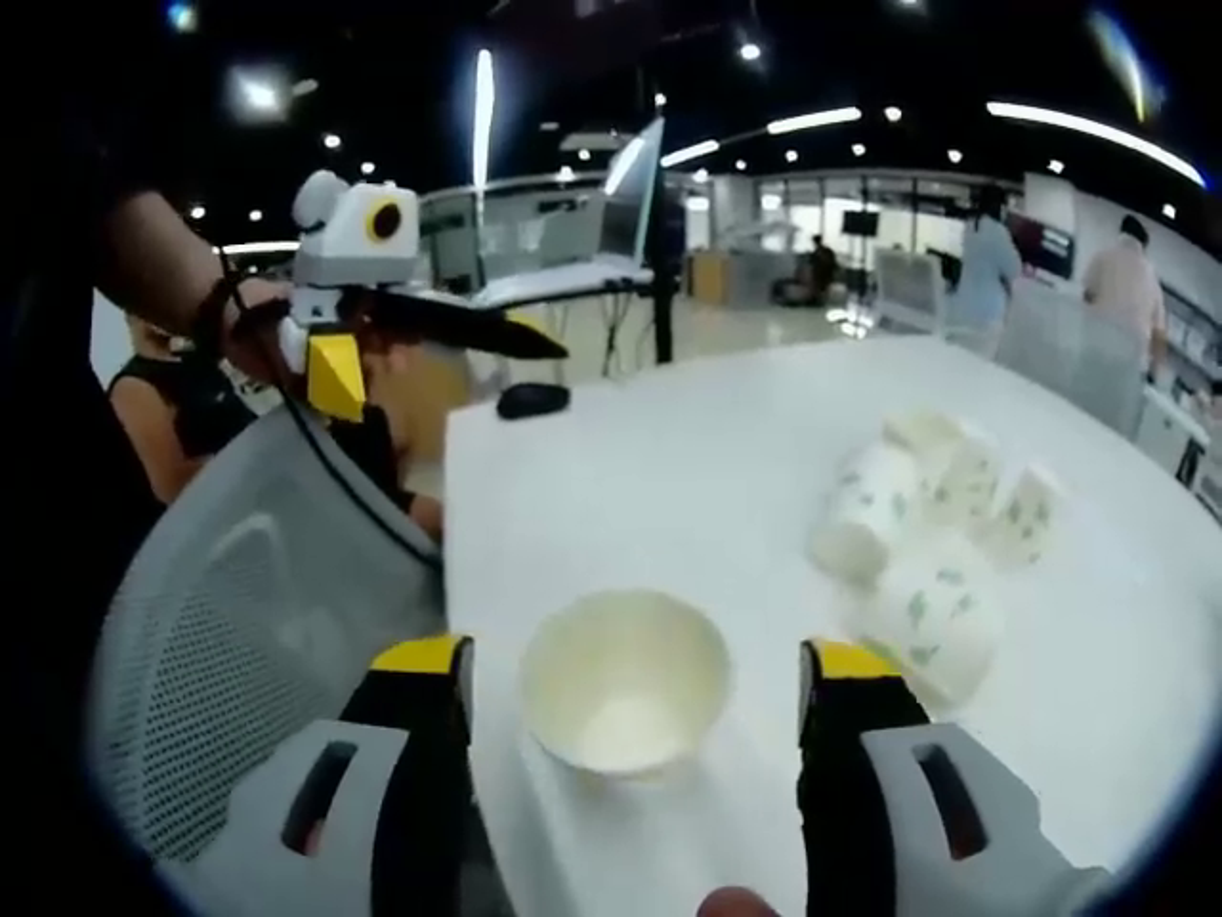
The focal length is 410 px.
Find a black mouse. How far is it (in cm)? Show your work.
Pixel: (527, 400)
Edge pixels: (498, 405), (569, 393)
Span in the image = √((569 − 498)² + (405 − 393)²) = 72 px
Actual span ≈ 9.4 cm
Depth = focal length × actual span ÷ span in the image = 410 × 9.4 ÷ 72 = 53.5 cm
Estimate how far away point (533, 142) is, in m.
3.944
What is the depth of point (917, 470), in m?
0.243
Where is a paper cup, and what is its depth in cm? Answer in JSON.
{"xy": [875, 495], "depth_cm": 22.9}
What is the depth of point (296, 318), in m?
0.143
